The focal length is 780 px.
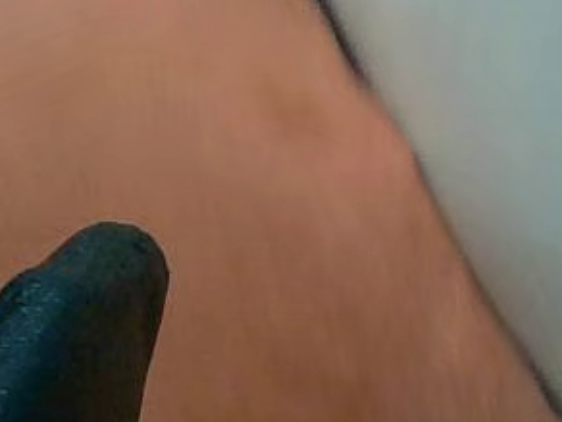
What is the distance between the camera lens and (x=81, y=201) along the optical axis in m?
0.193

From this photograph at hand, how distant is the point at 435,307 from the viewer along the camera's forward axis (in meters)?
0.192

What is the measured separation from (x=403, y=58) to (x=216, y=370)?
0.121m

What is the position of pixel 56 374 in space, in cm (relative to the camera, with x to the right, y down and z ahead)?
(-1.9, 1.4, 6.9)

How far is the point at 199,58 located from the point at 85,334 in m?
0.162

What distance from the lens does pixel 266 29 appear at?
0.244m

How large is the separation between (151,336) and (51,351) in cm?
3.3

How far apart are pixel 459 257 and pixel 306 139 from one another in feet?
0.171

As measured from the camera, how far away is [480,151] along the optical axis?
209 mm

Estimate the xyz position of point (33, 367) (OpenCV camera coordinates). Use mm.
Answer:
(-21, 13, 68)

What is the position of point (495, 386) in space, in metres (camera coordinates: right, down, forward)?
(0.053, 0.043, 0.190)

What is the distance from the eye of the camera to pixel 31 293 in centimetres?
7.8

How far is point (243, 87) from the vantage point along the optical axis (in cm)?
22.2

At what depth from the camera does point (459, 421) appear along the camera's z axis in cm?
18.2

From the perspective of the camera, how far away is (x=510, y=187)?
200mm

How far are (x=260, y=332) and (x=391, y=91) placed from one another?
10.0cm

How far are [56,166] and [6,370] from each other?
0.452 feet

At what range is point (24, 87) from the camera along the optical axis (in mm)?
214
